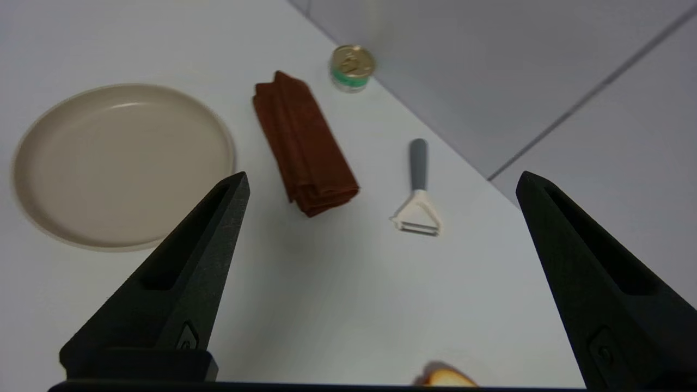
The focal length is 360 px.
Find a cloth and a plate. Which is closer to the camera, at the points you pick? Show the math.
Cloth: pixel (301, 142), depth: about 44.5 cm
Plate: pixel (122, 163), depth: about 40.3 cm
Depths: 40.3 < 44.5
Closer: plate
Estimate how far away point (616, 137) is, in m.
0.397
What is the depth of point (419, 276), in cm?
45.0
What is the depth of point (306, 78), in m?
0.556
